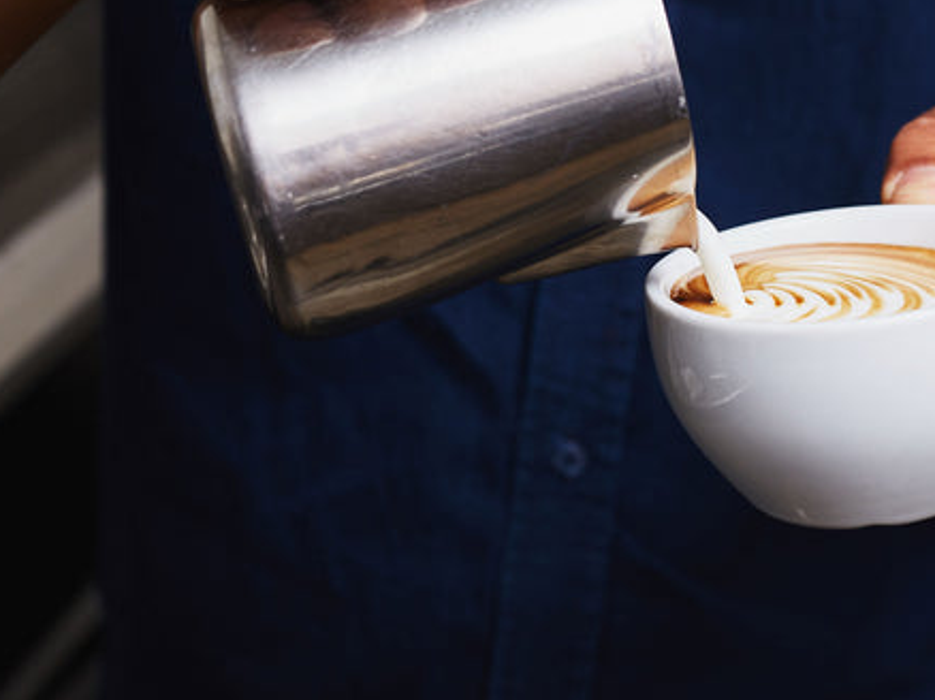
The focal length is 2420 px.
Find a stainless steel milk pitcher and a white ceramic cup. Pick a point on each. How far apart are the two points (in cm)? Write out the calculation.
Stainless steel milk pitcher: at (451, 112), depth ≈ 56.6 cm
White ceramic cup: at (863, 372), depth ≈ 58.2 cm
Offset across the image ≈ 11.6 cm
Depth offset = 58.2 - 56.6 = 1.6 cm
Total distance = sqrt(offset across the image^2 + depth offset^2) = sqrt(11.6^2 + 1.6^2) = 11.7 cm
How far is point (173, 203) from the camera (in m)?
0.80
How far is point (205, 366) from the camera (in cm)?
80.6
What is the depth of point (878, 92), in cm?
80.8
